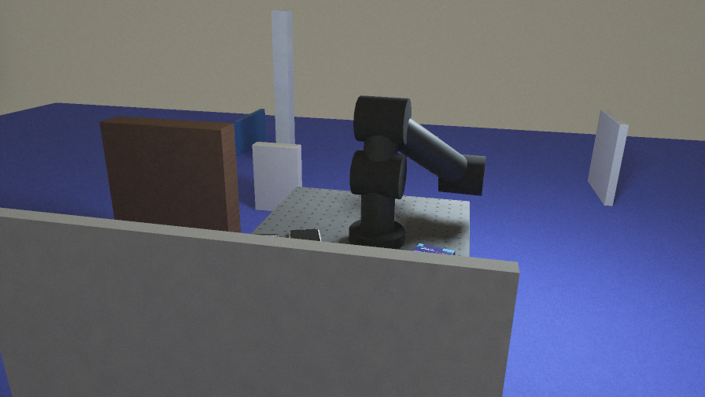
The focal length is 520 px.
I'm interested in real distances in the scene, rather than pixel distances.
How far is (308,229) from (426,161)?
0.323 m

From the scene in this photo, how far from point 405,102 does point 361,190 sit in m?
0.210

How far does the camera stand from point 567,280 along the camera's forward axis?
2.348 meters

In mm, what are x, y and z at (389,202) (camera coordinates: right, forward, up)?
(81, 1150, -8)

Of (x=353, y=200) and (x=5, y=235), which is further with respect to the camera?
(x=353, y=200)

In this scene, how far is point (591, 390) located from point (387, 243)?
1.003m

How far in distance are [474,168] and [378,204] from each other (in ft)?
0.930

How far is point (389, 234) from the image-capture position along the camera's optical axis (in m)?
1.172

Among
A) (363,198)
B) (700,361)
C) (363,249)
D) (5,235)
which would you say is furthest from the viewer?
(700,361)

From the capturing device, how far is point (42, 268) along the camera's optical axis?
1.726 feet

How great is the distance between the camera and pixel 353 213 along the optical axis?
137.8 cm

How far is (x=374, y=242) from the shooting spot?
1146 millimetres

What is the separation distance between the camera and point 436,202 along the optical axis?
1.466 m

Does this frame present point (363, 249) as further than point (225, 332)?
No

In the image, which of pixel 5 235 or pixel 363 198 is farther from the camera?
pixel 363 198

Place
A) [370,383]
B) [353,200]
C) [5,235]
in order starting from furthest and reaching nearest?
[353,200] → [5,235] → [370,383]

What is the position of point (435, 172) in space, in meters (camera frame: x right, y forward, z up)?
(0.200, 1.250, 0.063)

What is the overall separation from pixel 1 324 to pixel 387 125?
2.469ft

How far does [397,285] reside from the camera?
44.8 cm

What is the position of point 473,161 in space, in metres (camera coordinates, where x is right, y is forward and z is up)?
(0.297, 1.280, 0.092)

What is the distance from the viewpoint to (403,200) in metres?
1.480

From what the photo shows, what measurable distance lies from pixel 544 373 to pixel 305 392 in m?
1.466

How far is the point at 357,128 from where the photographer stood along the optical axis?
1.112 metres
